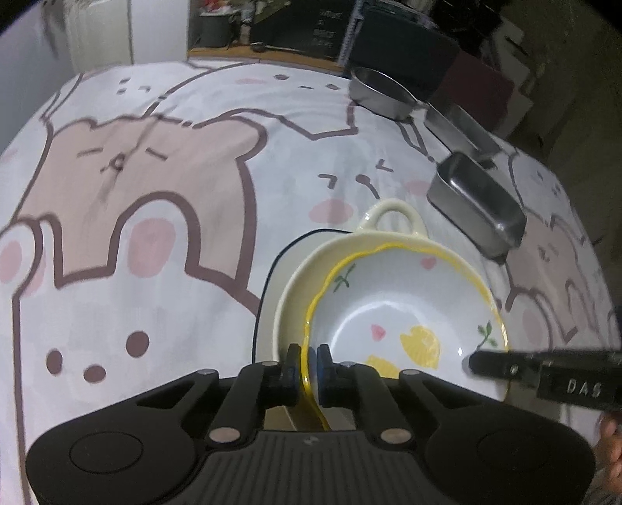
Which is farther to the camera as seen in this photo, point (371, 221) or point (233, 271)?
point (233, 271)

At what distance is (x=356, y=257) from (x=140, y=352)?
16.9cm

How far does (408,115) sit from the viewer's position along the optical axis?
1.297 ft

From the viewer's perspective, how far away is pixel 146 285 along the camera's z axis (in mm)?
209

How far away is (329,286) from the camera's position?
0.563 feet

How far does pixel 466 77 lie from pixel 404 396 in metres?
2.077

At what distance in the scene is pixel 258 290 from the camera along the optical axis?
0.229 metres

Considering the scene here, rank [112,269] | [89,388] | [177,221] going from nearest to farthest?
[89,388]
[112,269]
[177,221]

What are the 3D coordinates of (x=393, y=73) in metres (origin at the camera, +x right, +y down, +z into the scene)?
(0.328, -0.820, 0.880)

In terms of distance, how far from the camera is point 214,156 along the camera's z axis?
282 millimetres

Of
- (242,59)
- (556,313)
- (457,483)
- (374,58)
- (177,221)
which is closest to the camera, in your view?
(457,483)

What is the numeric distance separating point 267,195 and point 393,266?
5.77 inches

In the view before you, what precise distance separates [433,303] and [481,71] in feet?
6.625

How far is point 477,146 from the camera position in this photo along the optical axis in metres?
0.421

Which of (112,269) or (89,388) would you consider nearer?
(89,388)

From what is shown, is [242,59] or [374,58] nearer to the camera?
[374,58]

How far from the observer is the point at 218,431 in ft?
0.198

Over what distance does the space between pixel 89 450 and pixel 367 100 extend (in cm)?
48.0

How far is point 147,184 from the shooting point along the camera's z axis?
24.9 centimetres

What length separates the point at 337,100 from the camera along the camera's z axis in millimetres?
389

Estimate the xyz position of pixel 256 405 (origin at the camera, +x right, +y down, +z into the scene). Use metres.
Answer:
(-0.015, 0.034, 0.075)

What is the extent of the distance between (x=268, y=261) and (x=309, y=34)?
1.964 metres

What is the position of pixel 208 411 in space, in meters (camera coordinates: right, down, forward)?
(-0.031, 0.039, 0.079)
